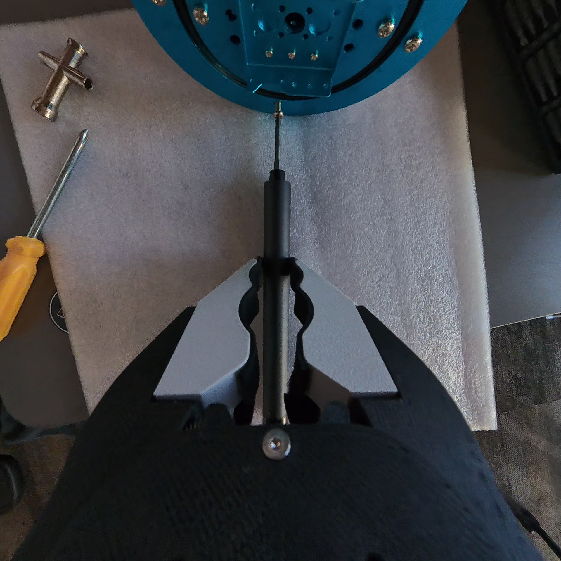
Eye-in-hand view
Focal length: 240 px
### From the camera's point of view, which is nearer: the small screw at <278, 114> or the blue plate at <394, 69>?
The blue plate.

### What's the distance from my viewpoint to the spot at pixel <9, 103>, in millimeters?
~142 millimeters.

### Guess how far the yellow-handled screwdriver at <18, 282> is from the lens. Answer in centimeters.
~14.2 centimeters.

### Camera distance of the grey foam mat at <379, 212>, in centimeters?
~15.7 centimeters.

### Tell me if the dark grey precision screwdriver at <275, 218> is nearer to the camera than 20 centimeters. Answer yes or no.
Yes.

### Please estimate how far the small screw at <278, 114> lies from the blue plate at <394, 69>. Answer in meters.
~0.062 meters.

